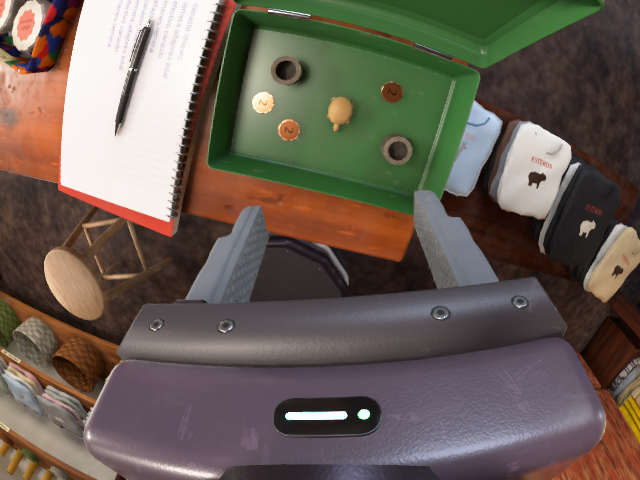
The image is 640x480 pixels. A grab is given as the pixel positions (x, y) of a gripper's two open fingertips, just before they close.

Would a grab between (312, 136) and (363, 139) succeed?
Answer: No

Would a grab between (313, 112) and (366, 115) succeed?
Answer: Yes

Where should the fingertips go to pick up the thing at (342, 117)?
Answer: [[318, 110], [360, 117]]

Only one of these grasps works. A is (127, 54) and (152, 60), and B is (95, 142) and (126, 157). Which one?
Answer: A

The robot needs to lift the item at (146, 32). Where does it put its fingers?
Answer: [[122, 76], [142, 83]]

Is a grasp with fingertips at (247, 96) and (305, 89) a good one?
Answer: No

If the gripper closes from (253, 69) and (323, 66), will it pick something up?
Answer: Yes

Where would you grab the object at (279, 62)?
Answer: [[279, 92], [298, 49]]

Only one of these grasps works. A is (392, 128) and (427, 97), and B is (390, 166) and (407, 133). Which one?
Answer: B

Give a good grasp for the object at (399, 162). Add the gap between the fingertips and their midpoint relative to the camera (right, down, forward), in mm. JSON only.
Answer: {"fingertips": [[378, 164], [411, 131]], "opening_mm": 53, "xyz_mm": [84, -103, 347]}

